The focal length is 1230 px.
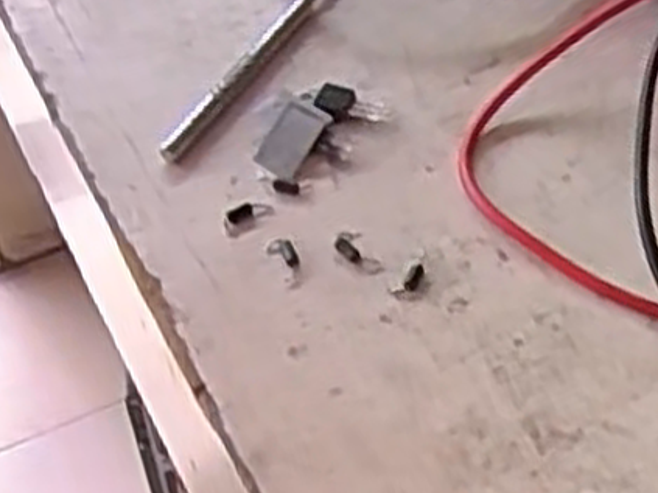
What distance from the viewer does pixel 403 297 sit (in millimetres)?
289

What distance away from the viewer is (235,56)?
34.1 centimetres

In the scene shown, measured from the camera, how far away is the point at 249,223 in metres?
0.304

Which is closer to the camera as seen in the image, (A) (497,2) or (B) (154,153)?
(B) (154,153)

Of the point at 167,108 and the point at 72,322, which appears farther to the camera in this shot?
the point at 72,322

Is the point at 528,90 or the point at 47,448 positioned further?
the point at 47,448

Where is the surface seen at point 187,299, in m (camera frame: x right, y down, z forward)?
(-0.033, 0.012, 0.291)

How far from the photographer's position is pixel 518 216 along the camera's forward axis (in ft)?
0.997

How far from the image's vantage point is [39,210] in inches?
46.60

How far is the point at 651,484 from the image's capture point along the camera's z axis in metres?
0.258

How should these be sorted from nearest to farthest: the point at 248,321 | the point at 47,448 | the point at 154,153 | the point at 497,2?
the point at 248,321 < the point at 154,153 < the point at 497,2 < the point at 47,448

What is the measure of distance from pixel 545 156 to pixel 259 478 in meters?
0.117

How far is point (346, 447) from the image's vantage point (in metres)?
0.264

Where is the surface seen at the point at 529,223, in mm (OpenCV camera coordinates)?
(50, -6, 304)

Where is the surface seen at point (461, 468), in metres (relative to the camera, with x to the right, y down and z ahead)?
(0.028, 0.047, 0.259)

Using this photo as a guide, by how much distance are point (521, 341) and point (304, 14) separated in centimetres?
12.7

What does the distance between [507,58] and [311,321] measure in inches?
4.14

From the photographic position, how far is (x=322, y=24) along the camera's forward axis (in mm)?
353

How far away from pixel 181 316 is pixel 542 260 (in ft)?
0.284

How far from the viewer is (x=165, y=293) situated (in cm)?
29.2

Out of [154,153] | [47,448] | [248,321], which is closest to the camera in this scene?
[248,321]

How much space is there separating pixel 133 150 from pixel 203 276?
4.5 centimetres
